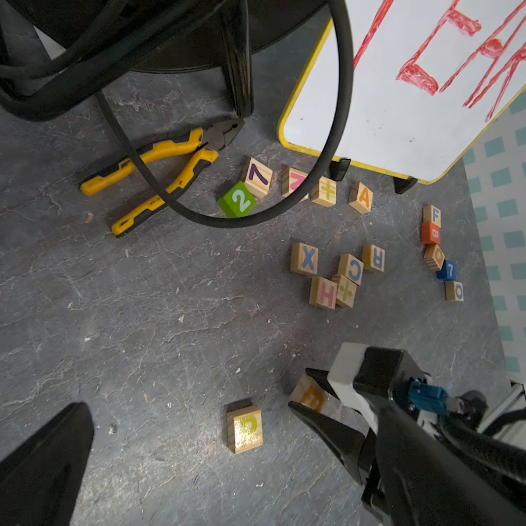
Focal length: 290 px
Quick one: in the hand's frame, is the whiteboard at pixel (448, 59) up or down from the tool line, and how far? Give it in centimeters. Up: 12.2 cm.
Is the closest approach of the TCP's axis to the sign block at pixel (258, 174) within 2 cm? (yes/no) No.
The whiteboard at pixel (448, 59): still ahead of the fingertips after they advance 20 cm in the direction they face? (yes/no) Yes.
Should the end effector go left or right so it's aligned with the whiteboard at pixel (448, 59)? Right.
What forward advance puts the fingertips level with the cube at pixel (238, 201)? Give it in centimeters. 22.3 cm.
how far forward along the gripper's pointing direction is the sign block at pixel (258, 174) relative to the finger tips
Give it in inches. 10.0 in.
